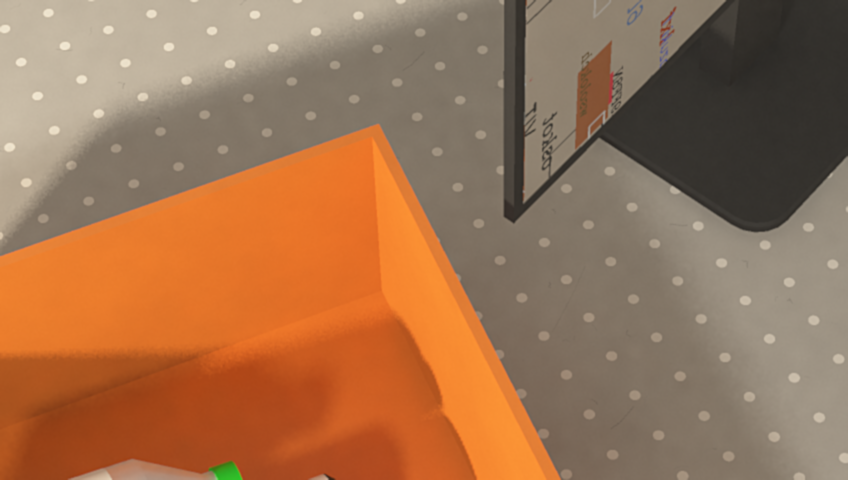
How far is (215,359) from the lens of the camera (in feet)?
5.799

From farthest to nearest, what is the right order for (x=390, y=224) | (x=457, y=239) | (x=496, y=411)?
(x=457, y=239) > (x=390, y=224) > (x=496, y=411)

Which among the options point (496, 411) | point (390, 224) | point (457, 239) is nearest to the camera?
point (496, 411)

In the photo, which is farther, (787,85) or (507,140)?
(787,85)

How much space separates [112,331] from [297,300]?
124mm

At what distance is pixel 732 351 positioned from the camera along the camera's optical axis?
1766mm

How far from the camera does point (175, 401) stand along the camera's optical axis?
5.745 feet

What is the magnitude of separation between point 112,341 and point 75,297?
0.203ft

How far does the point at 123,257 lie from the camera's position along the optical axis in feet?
5.414

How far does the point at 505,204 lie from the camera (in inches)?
65.33

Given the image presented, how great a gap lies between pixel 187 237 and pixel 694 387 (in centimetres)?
33.4

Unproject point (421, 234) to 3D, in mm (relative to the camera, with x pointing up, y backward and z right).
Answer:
(3, -1616, -1)

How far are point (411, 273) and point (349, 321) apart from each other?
0.110 m

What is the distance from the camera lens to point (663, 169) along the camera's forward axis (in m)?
1.832

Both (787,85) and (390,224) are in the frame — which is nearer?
(390,224)

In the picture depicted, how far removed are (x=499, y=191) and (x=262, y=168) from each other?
242 millimetres

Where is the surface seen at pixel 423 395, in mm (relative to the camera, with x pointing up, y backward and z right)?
(-97, -1750, 0)

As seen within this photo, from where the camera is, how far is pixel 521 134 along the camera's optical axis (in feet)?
5.257

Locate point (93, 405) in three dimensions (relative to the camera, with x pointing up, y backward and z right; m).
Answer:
(-0.103, -1.751, -0.205)

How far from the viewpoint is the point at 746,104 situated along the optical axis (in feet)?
6.103

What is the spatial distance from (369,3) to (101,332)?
1.148 ft

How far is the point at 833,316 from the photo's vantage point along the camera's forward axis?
1.779m
